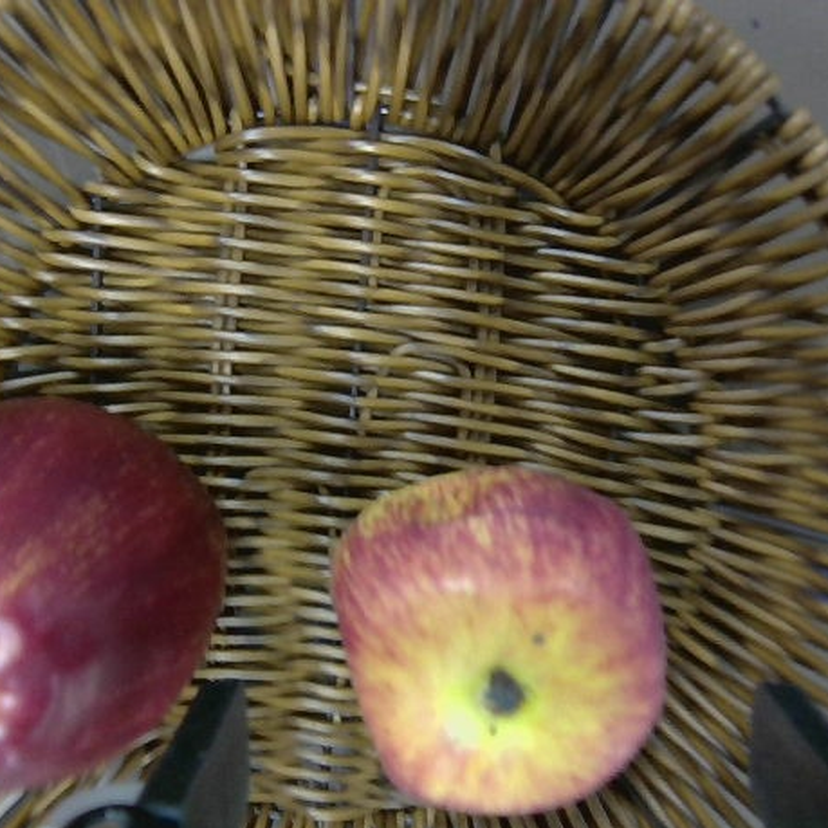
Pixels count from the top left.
- How far should the jaws open to grab the paler apple at pixel (498, 641)?
- 0.058 m
